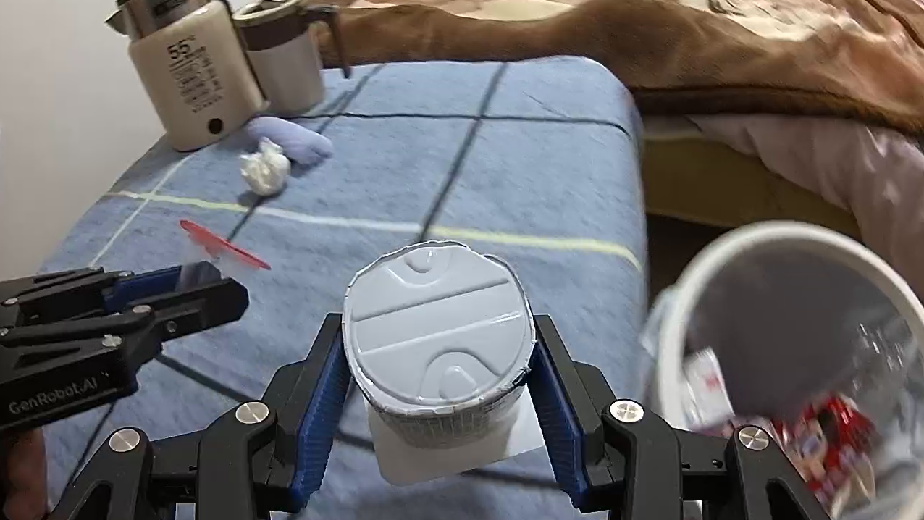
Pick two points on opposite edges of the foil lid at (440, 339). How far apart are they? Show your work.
Real span ≈ 4.5 cm
Edge pixels: (350, 368), (530, 312)
Span in the image = √((530 - 350)² + (368 - 312)²) = 189 px
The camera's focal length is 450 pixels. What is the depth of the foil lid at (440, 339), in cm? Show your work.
Depth = focal length · real span / span in the image = 450 · 4.5 / 189 = 10.7 cm
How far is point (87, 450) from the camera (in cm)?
20.4
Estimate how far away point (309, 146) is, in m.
0.395
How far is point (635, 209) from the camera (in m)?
0.310
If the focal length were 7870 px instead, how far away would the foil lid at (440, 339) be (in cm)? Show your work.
Depth = focal length · real span / span in the image = 7870 · 4.5 / 189 = 187.4 cm
